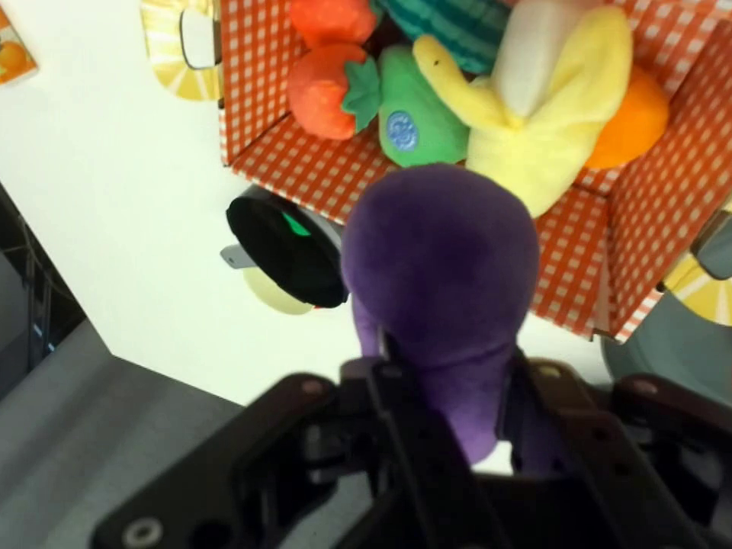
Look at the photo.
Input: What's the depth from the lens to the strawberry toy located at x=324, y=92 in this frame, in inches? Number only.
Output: 12.1
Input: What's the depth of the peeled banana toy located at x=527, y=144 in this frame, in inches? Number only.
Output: 10.0
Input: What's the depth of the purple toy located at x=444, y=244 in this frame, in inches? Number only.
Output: 5.0
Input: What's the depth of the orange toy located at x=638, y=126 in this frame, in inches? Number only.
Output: 11.3
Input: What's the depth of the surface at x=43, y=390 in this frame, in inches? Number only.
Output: 60.8
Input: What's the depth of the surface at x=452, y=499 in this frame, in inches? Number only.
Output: 3.2
